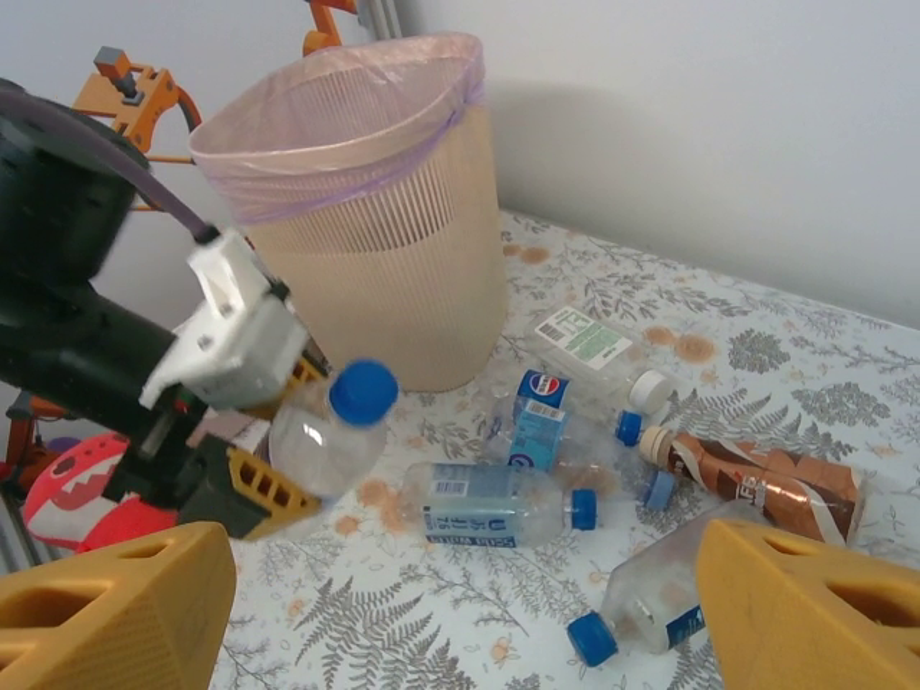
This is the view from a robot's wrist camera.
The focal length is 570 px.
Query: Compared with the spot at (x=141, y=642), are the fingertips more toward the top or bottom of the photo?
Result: top
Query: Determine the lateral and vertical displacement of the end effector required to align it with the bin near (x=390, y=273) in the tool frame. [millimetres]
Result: 63 mm left, 93 mm down
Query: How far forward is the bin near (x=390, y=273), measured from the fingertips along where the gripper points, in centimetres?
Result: 40.4 cm
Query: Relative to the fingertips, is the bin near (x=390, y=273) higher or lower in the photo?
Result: higher
